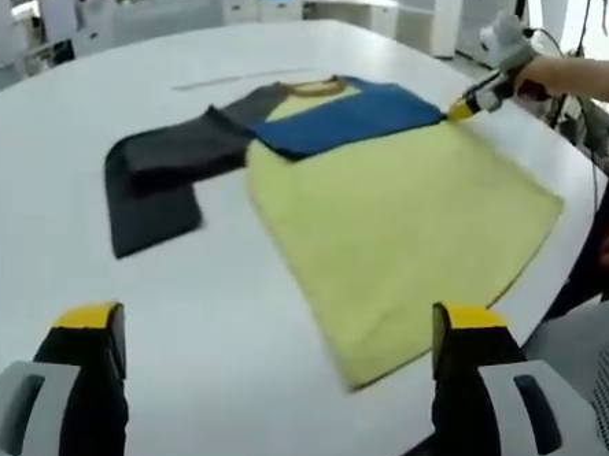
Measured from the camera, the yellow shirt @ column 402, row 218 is 27.1 cm away.
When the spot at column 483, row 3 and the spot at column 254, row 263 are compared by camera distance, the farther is the spot at column 483, row 3.
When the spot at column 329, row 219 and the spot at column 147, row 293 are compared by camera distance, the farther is the spot at column 329, row 219.
